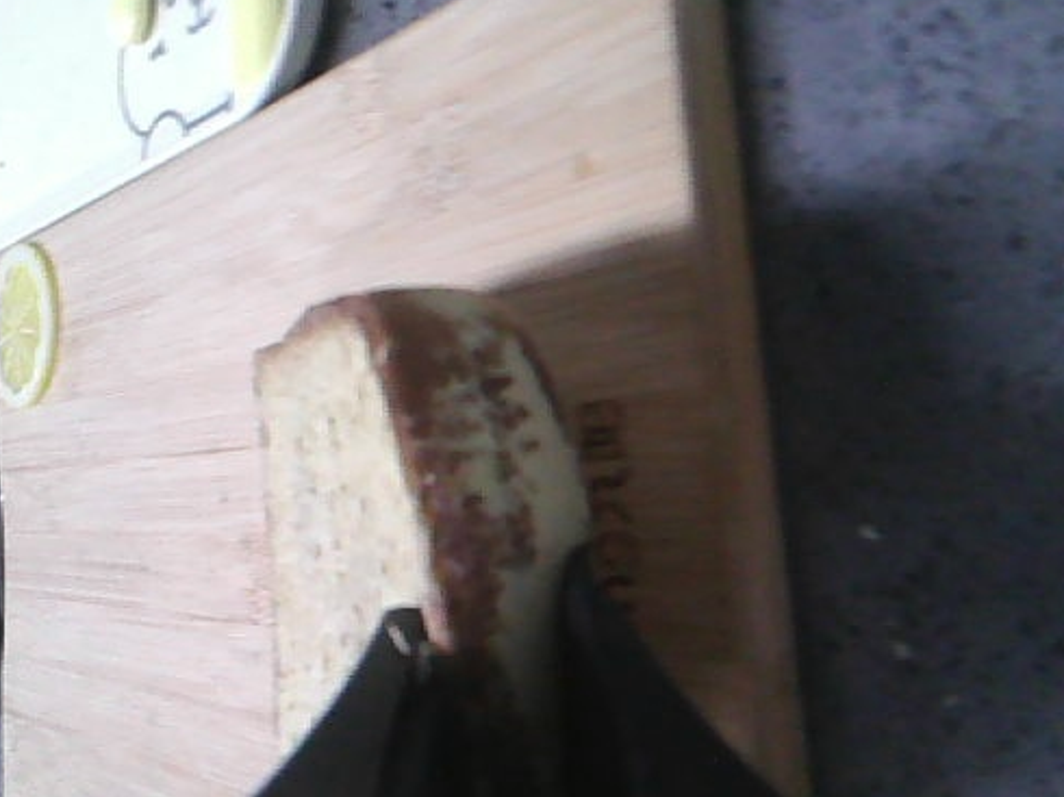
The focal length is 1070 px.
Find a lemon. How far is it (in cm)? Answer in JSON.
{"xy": [22, 331], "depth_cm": 37.7}
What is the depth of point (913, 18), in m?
0.164
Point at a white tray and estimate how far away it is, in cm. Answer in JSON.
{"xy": [18, 111], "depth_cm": 43.0}
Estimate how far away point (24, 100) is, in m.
0.424
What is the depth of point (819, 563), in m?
0.174
